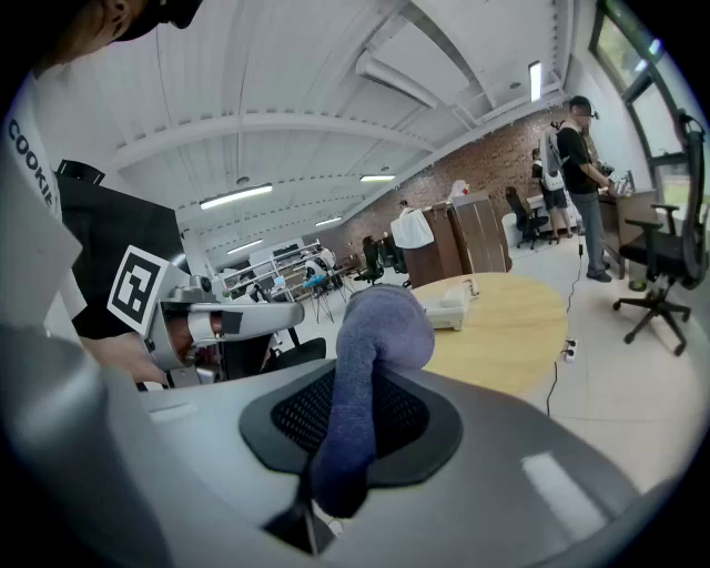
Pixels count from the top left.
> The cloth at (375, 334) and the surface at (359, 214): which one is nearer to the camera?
the cloth at (375, 334)
